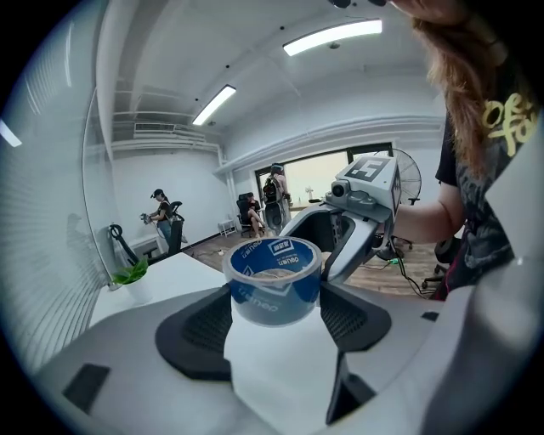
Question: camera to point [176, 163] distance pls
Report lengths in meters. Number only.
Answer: 2.704

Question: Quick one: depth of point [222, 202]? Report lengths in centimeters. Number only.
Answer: 392.2

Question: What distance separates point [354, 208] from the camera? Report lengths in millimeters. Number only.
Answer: 154

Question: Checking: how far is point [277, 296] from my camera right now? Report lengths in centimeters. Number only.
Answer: 8.0

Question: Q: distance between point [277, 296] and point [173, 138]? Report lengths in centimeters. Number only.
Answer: 370.6

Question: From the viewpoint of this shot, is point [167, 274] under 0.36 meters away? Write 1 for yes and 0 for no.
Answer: 0

